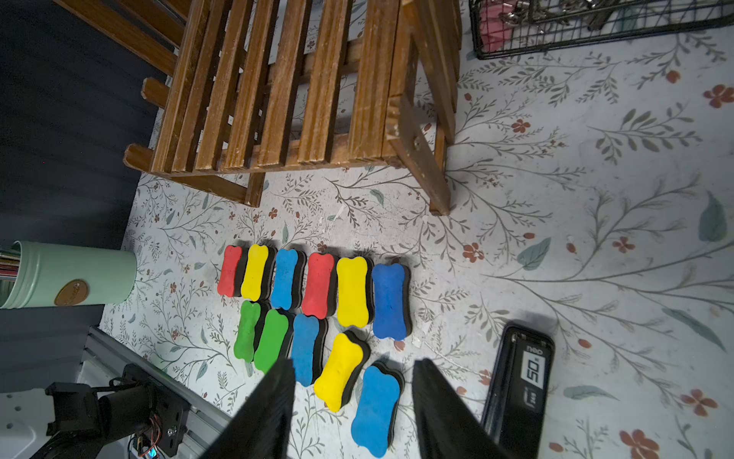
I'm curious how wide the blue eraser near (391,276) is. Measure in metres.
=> 0.035 m
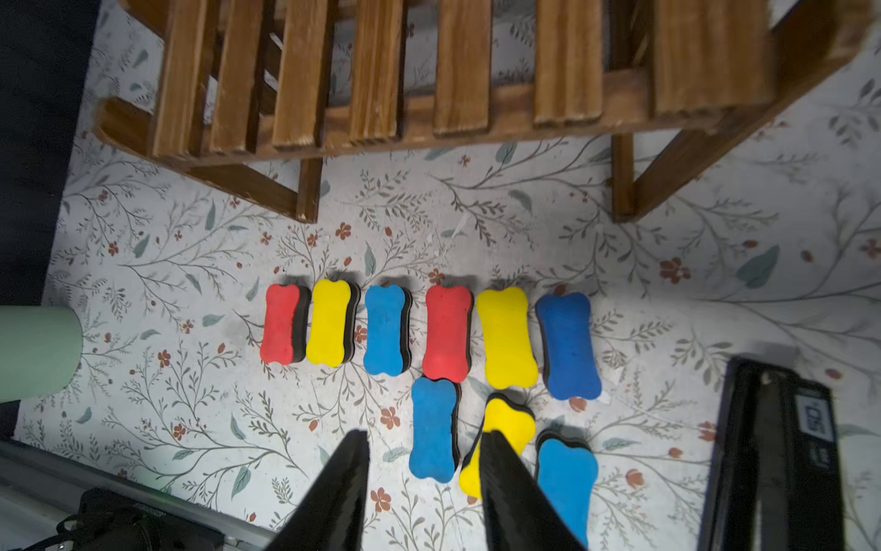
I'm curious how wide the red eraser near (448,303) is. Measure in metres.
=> 0.034 m
